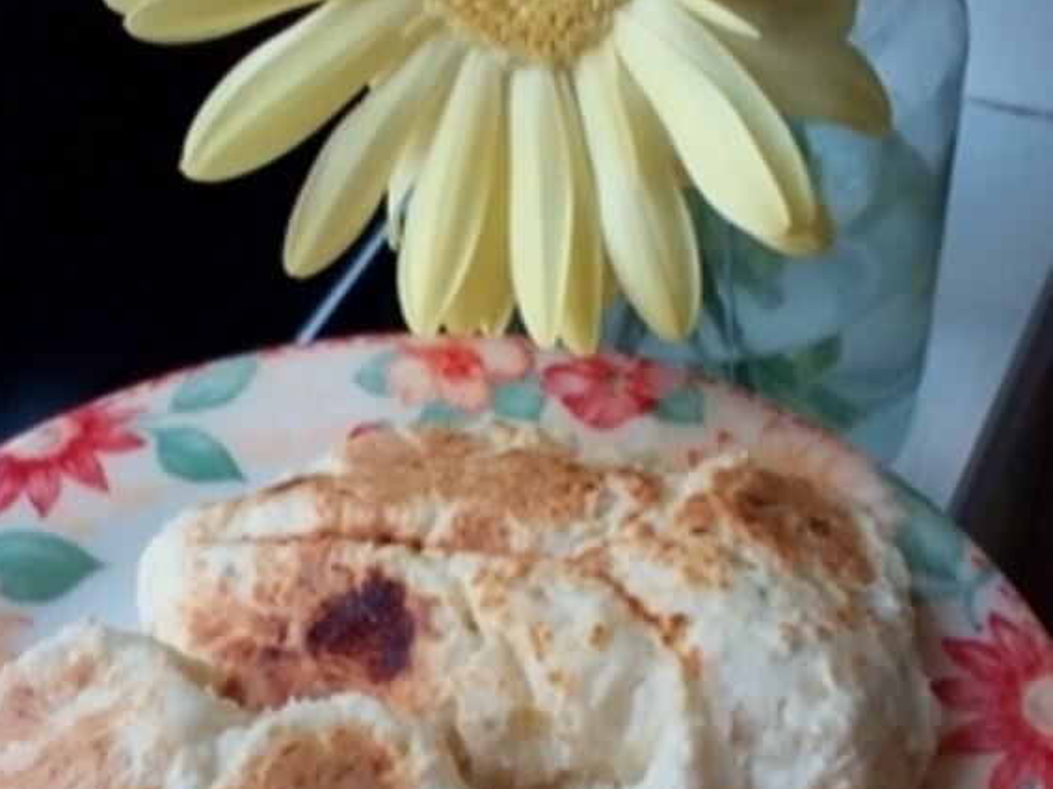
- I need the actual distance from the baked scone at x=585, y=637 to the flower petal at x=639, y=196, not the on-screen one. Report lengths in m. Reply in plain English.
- The 3D distance between the baked scone at x=585, y=637 and the flower petal at x=639, y=196 comes to 0.056 metres.
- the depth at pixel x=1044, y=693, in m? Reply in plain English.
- The z-distance from the camera to pixel x=1044, y=693 is 0.465 metres.
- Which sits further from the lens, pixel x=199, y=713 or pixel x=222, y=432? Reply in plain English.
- Of the two, pixel x=222, y=432 and pixel x=199, y=713, the farther is pixel x=222, y=432.
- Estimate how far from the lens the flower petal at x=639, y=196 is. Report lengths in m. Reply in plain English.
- The image puts the flower petal at x=639, y=196 at a depth of 0.437 metres.
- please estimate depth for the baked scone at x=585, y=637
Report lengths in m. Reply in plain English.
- In camera coordinates, the baked scone at x=585, y=637 has a depth of 0.437 metres.
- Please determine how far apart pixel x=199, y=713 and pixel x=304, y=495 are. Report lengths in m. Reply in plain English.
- Straight-line distance, pixel x=199, y=713 to pixel x=304, y=495: 0.045 metres.
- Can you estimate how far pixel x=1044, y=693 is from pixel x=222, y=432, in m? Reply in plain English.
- Between pixel x=222, y=432 and pixel x=1044, y=693, the distance is 0.131 metres.
